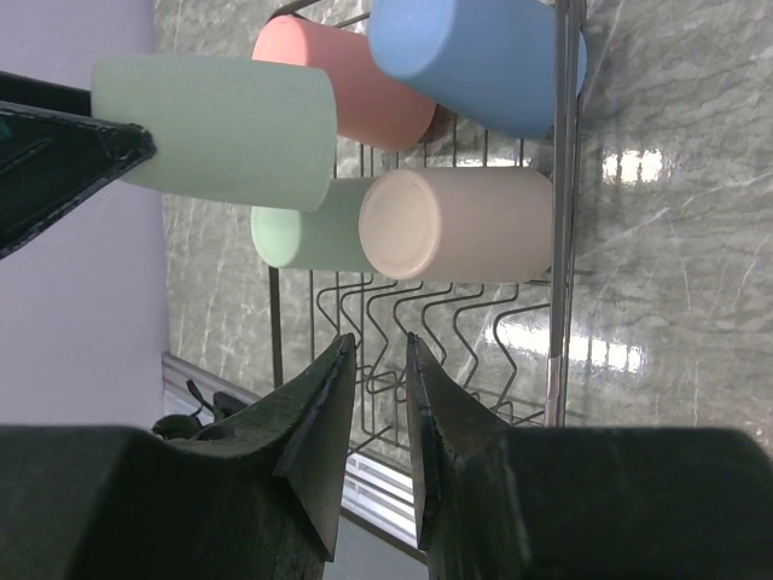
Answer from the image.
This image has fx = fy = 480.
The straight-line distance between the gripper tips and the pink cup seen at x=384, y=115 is twenty-six centimetres.
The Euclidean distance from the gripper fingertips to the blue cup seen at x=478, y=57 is seventeen centimetres.
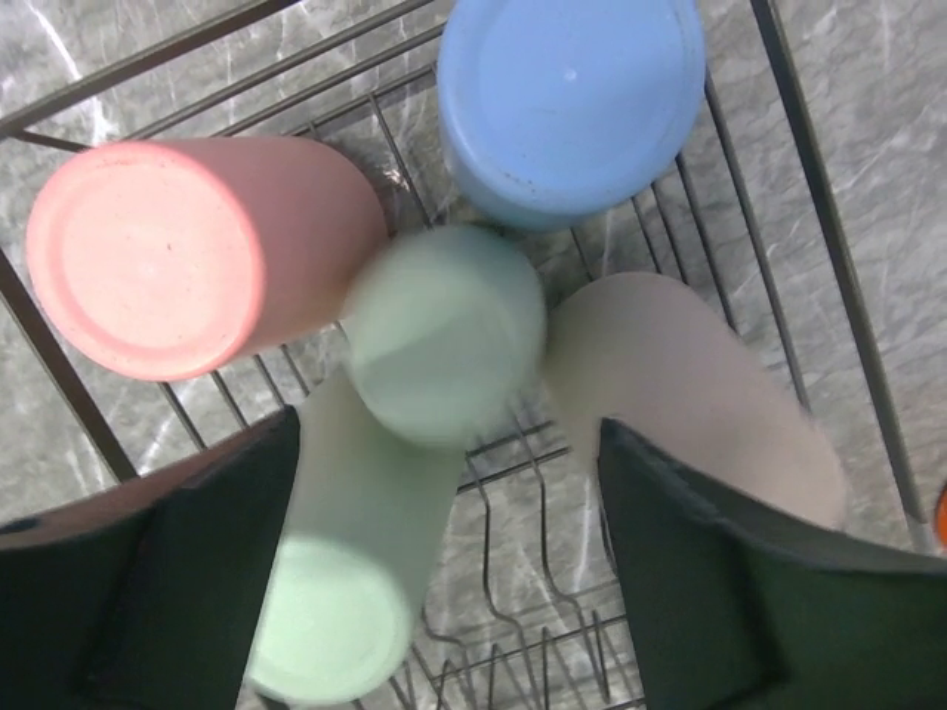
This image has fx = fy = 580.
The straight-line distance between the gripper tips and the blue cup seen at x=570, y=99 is eight centimetres.
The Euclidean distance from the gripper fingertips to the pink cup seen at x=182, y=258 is eight centimetres.
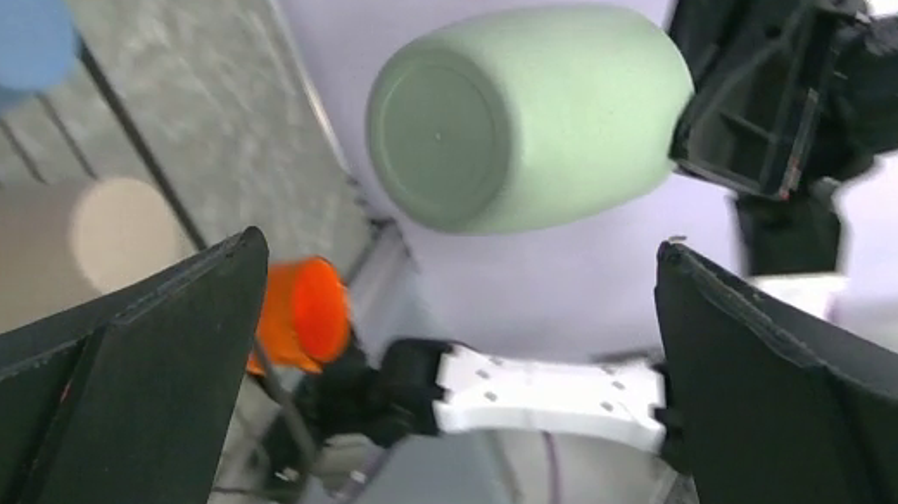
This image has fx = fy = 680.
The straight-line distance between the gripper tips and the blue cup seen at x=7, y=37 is twenty-five centimetres.
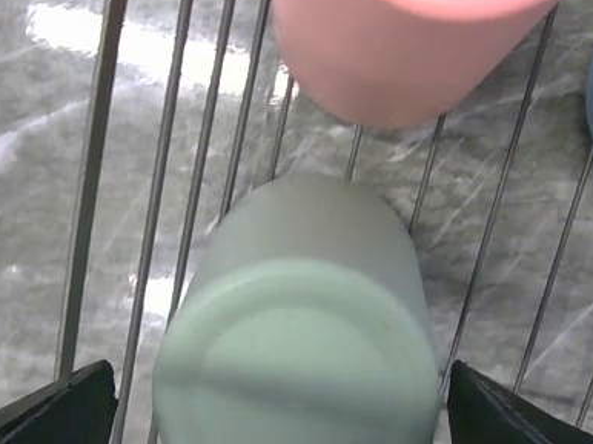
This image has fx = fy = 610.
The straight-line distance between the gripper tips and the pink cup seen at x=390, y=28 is eight centimetres.
